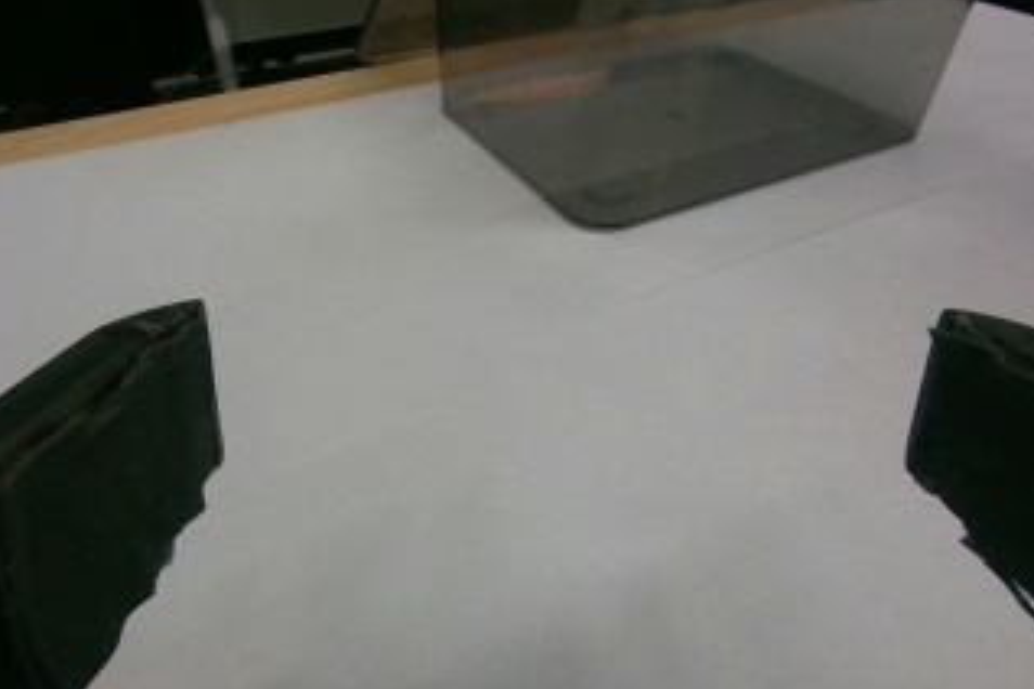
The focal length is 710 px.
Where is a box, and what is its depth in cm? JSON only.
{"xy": [690, 53], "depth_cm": 26.7}
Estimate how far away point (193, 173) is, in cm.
34.4
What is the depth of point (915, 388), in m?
0.233
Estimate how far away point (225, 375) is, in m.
0.234
